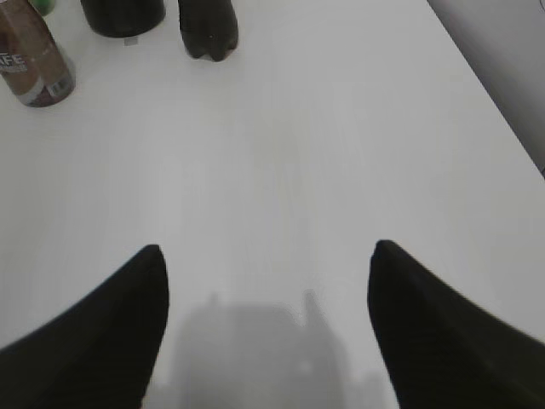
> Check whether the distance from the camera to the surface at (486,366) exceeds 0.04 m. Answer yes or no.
yes
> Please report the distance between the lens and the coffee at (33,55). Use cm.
about 34 cm
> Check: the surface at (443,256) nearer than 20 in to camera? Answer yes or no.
yes
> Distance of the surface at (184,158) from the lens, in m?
about 0.35 m
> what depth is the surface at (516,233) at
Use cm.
about 30 cm
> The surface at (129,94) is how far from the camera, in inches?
about 16 in
